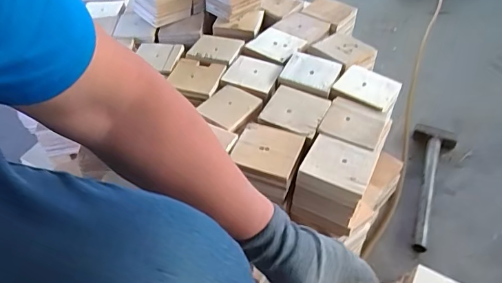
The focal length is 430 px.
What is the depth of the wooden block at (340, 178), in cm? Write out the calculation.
Edges: (349, 143), (313, 227)
Actual span parallel to the image plane ≈ 13.4 cm
Span in the image = √((349 − 313)² + (227 − 143)²) = 91 px
Distance = focal length × actual span ÷ span in the image = 430 × 13.4 ÷ 91 = 63.3 cm
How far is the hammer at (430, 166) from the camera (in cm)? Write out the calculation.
Edges: (424, 124), (423, 252)
Actual span parallel to the image plane ≈ 26.6 cm
Span in the image = √((424 − 423)² + (252 − 124)²) = 128 px
Distance = focal length × actual span ÷ span in the image = 430 × 26.6 ÷ 128 = 89.4 cm
